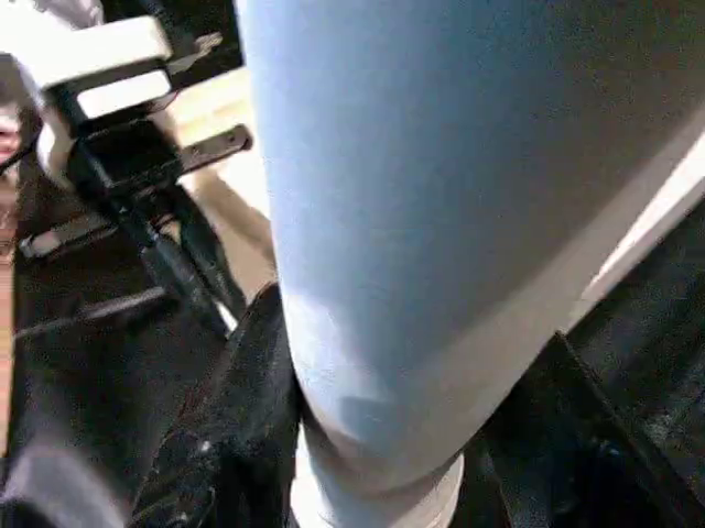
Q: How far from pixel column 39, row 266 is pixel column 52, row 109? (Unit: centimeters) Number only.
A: 10.5
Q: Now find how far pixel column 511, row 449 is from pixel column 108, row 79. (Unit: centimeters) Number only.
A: 20.7
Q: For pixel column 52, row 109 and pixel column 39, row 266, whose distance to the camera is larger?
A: pixel column 39, row 266
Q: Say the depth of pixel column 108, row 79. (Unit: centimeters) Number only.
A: 18.6
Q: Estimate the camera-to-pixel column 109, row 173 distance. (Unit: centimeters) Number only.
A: 19.9
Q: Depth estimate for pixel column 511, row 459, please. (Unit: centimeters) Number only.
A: 8.1
